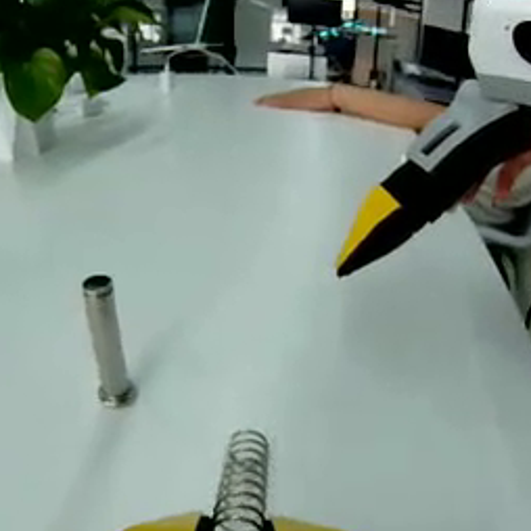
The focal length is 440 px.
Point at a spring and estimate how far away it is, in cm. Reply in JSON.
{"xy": [243, 477], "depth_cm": 14.0}
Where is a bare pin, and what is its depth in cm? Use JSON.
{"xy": [99, 339], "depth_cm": 16.6}
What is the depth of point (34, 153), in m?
0.53
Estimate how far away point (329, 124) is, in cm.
72.0
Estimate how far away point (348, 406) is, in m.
0.19
